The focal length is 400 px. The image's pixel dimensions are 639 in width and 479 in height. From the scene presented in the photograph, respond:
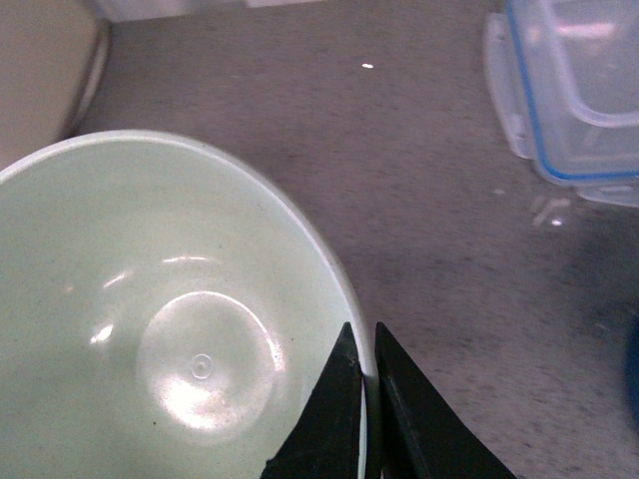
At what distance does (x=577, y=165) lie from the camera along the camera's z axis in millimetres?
265

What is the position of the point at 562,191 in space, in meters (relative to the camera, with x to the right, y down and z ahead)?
(0.172, -0.038, 0.280)

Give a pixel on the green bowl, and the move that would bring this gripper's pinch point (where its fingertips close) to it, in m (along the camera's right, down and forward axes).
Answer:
[171, 330], offset (-0.063, 0.010, 0.047)

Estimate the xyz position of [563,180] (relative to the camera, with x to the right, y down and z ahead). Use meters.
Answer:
(0.173, -0.046, 0.280)

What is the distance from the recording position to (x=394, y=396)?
7.3cm

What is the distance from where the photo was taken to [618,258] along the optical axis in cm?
25.6

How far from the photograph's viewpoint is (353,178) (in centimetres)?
32.4

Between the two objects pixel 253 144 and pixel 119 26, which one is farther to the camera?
pixel 119 26

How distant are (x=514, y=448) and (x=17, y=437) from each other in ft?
0.792

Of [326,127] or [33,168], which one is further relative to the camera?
[326,127]

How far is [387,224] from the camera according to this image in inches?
11.87

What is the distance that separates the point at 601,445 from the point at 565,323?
0.069 m

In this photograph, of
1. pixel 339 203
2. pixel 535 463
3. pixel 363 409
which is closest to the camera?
pixel 363 409

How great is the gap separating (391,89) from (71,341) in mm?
310

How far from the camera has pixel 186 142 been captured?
0.280 feet

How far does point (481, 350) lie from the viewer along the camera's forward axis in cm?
25.3

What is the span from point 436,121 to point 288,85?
0.146 metres

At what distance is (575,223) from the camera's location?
0.886 ft
